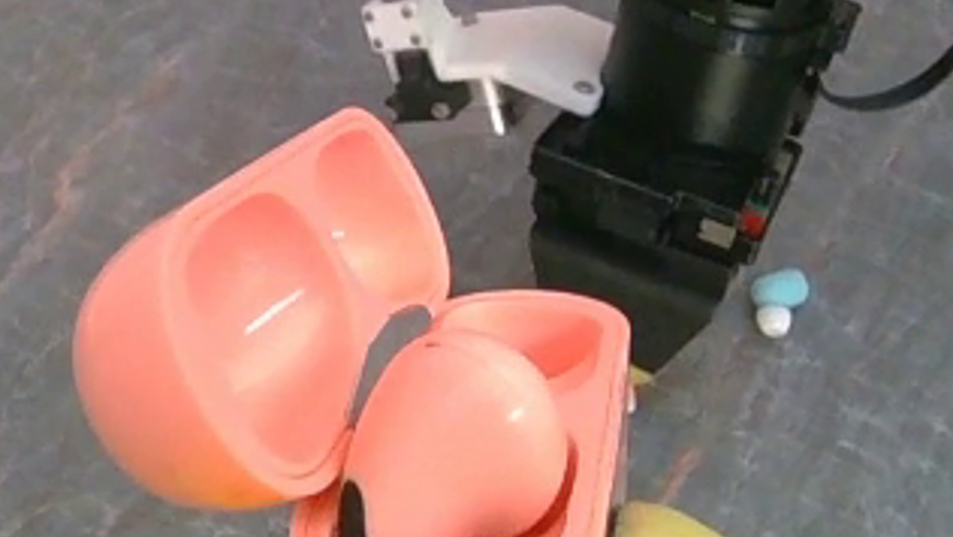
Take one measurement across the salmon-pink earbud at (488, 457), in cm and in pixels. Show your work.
True size ~ 1.5 cm
Endpoints: (353, 435), (565, 471)
Size in pixels = sqrt((565 - 353)**2 + (471 - 435)**2) = 215 px
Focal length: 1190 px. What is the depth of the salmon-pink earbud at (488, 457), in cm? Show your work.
Distance = focal length * true size / size in pixels = 1190 * 1.5 / 215 = 8.3 cm
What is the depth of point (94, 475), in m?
0.397
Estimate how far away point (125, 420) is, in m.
0.078
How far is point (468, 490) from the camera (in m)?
0.078
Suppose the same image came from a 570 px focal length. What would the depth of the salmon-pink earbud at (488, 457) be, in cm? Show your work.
Distance = focal length * true size / size in pixels = 570 * 1.5 / 215 = 4.0 cm
